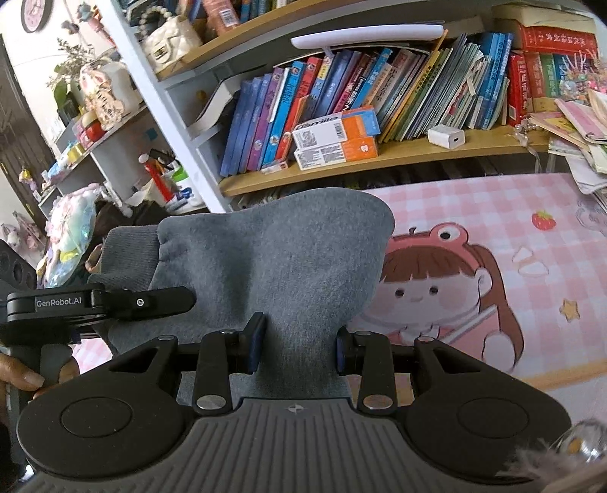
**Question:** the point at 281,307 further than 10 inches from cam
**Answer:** No

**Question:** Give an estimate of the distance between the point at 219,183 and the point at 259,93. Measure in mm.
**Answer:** Straight line: 235 millimeters.

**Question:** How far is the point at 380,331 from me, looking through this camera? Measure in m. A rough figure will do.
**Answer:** It's roughly 0.26 meters from the lens.

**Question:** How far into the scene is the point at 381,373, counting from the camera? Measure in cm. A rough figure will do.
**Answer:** The camera is 7 centimeters from the point at 381,373.

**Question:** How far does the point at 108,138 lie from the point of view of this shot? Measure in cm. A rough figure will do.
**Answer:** Approximately 70 centimeters.

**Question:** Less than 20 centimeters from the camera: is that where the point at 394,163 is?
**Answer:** No

